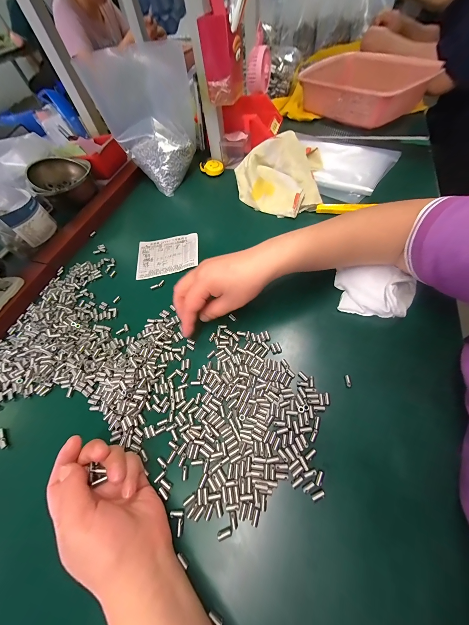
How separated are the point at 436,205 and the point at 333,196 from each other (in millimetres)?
196

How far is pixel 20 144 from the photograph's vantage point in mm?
433

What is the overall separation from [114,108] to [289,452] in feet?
2.09

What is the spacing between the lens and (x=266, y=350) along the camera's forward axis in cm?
27.8

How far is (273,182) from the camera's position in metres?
0.41

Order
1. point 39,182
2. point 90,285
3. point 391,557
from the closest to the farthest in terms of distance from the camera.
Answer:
1. point 391,557
2. point 90,285
3. point 39,182

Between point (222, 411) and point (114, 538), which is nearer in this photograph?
point (114, 538)

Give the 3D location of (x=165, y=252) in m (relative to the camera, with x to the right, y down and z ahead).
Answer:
(-0.124, -0.110, 0.394)

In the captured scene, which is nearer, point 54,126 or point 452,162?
point 54,126

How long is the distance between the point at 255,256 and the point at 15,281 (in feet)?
1.27

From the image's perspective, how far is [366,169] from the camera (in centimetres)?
42.8

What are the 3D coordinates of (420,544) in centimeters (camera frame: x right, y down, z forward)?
(15.4, 19.2, 18.0)

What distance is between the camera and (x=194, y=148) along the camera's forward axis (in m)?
0.48

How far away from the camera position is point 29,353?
0.30 metres

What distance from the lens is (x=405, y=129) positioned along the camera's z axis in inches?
20.12

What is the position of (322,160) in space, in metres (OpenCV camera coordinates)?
(0.180, -0.311, 0.446)

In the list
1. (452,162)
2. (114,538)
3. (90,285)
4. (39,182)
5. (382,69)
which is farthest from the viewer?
(452,162)

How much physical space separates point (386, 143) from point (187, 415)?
27.34 inches

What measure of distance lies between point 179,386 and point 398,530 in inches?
9.63

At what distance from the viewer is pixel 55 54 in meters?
0.43

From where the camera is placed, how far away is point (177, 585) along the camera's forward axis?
166 millimetres

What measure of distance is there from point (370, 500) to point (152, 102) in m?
0.67

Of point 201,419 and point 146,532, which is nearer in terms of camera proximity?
point 146,532
